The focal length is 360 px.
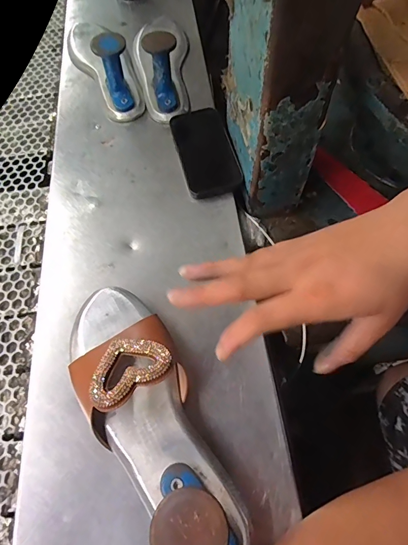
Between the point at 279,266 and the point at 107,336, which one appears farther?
the point at 107,336

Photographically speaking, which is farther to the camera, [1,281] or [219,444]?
[1,281]

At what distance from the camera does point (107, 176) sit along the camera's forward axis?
0.479 m

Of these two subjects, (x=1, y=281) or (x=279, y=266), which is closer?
(x=279, y=266)

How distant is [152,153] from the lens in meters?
0.497

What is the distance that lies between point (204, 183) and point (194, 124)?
0.311 ft

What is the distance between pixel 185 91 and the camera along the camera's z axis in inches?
21.70

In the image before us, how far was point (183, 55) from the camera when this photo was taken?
0.593 m

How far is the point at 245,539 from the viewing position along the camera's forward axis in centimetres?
27.4

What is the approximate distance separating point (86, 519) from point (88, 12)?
0.785 meters

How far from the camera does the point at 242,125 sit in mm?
405

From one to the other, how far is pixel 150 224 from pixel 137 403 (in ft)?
0.697

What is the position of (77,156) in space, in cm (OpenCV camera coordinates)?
(-17.5, -16.0, 49.6)

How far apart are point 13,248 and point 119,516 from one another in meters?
0.332

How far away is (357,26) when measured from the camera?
0.403 metres

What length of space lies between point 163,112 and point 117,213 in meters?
0.183

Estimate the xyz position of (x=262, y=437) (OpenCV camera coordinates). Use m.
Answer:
(0.054, 0.152, 0.329)

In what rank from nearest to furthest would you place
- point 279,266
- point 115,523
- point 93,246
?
point 279,266
point 115,523
point 93,246

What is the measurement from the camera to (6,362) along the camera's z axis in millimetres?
389

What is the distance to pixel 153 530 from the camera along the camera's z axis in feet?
0.689

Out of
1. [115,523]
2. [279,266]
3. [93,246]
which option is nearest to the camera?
[279,266]

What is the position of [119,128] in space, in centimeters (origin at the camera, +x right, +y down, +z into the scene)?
(-12.3, -20.9, 52.0)

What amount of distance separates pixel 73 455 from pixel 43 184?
1.162ft
